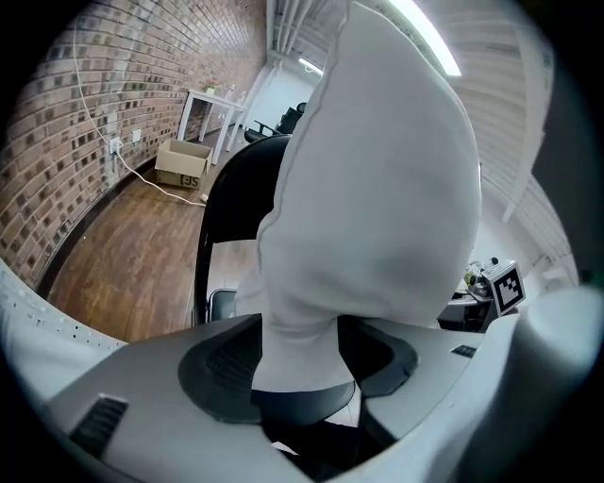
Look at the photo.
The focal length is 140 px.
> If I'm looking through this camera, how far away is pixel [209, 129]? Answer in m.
1.960 m
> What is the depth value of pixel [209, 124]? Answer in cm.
183.7 cm
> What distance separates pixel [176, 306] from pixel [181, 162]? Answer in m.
1.048 m
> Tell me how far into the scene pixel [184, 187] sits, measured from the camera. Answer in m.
1.014 m
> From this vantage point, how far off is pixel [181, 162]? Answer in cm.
85.0 cm
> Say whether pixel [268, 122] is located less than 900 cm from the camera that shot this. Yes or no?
Yes
